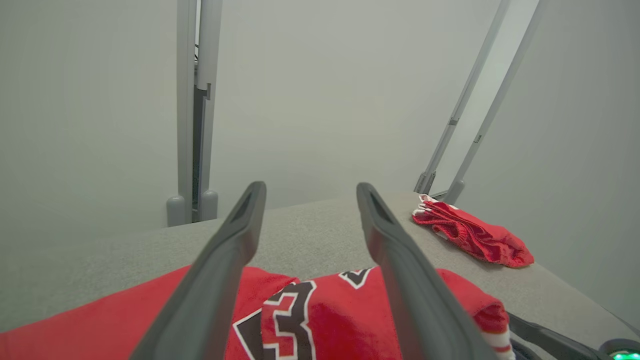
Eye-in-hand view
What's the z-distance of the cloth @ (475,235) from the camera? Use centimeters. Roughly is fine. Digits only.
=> 40
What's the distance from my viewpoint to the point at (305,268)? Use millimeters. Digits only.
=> 295
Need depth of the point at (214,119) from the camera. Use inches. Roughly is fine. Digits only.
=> 22
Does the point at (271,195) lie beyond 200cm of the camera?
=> no
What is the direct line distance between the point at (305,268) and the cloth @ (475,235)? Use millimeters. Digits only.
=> 290
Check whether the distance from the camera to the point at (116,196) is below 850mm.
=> yes
